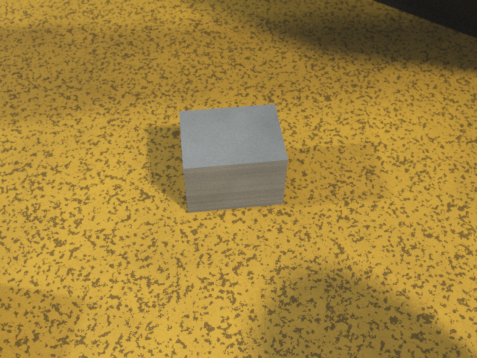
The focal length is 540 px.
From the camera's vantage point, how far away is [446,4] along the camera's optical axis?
321 mm

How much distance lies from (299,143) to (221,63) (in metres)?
0.076

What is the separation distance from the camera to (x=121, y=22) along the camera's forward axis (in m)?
0.347

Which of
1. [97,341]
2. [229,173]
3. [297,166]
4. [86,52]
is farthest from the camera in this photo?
[86,52]

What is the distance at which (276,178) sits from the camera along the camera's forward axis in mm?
241

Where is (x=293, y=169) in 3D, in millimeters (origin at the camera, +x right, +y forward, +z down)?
(27, 271, -5)

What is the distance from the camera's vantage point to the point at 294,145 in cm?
28.1

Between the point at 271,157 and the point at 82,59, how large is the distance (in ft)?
0.504

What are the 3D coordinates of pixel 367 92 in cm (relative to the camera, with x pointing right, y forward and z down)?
(7.3, 30.7, -4.9)

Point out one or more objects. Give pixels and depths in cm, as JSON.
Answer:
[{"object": "block", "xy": [232, 157], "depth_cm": 23.3}]

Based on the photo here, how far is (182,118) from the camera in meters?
0.248

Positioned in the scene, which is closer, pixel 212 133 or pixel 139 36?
pixel 212 133

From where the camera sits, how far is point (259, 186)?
0.245 meters

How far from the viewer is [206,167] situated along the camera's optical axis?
0.230m

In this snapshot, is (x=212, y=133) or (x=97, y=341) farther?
(x=212, y=133)

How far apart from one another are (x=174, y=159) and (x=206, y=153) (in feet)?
0.144

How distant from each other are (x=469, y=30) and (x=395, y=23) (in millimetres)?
44

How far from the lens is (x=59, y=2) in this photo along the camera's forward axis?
14.19 inches
